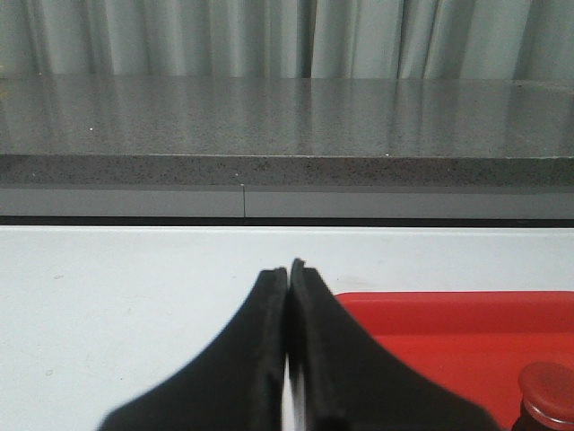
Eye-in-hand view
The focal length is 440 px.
Estimate how far pixel (377,395) lies from pixel (289,415) in the physical scene.
A. 46 centimeters
B. 101 centimeters
C. 21 centimeters
C.
Estimate how far from the lens pixel (164,136) is.
A. 59 centimeters
B. 36 centimeters
C. 22 centimeters
A.
Quick one: pixel (377,395) nearer the lens than pixel (203,246)?
A. Yes
B. No
A.
Is pixel (169,30) more than 200 centimeters from where the picture was taken?
A. No
B. Yes
A.
Pixel (415,55) is how far from the camera?
A. 108 centimeters
B. 56 centimeters
C. 29 centimeters
A.
What depth would a depth sensor at the camera report for pixel (289,415)?
A. 25 centimeters
B. 50 centimeters
C. 13 centimeters
A.
Next, the distance between pixel (164,136) and pixel (203,246).
A. 49 centimeters
B. 10 centimeters
C. 17 centimeters
D. 29 centimeters
C.
What depth does the camera see pixel (354,331) at?
A. 9 centimeters
B. 17 centimeters
C. 12 centimeters
A.
